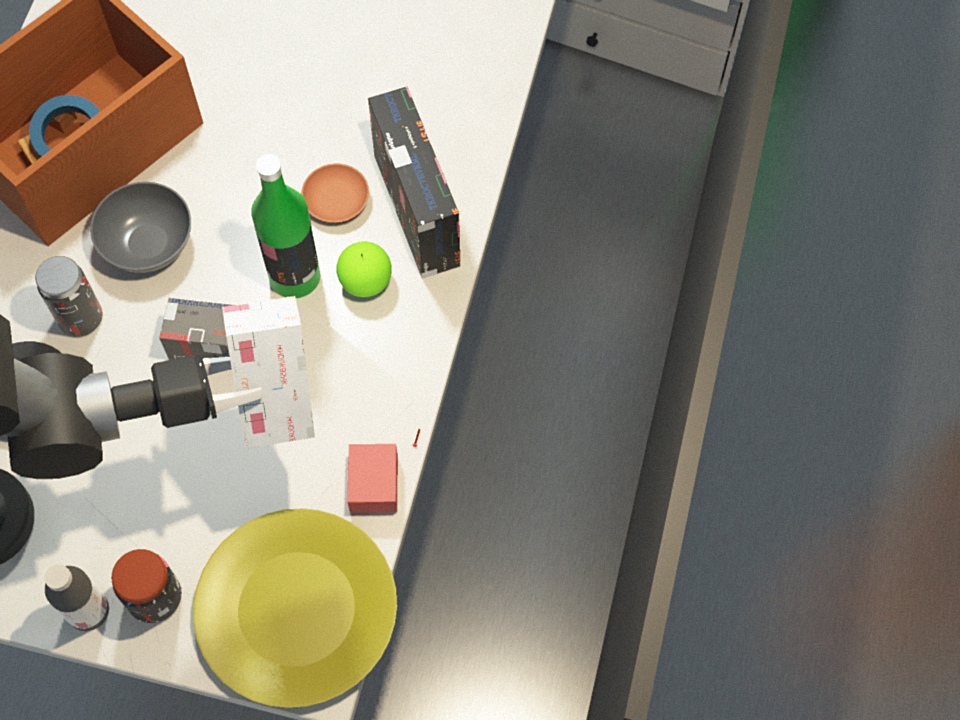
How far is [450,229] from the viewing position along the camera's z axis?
2.057m

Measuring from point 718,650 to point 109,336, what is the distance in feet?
4.528

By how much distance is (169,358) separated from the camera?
2095 mm

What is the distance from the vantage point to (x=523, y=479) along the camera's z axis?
9.923ft

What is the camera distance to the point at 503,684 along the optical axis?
2853mm

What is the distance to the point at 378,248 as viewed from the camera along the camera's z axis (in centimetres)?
210.6

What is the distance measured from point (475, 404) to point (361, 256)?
1044mm

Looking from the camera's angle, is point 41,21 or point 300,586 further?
point 41,21

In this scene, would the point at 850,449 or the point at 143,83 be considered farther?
the point at 850,449

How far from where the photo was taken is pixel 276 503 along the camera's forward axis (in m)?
2.016

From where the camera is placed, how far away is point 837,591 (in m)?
2.930

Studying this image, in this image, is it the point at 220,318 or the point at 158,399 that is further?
the point at 220,318

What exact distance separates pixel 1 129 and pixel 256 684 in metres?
0.929

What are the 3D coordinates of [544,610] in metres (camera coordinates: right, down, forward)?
(0.126, 0.488, 2.913)

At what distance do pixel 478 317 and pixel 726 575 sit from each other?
2.451ft

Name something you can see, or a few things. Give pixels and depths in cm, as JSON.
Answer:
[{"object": "bowl", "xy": [335, 192], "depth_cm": 221.3}, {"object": "jar", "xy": [146, 585], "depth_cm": 186.4}]

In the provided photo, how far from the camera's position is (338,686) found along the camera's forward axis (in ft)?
6.221

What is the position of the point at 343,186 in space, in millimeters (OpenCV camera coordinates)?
(-203, -258, 2217)
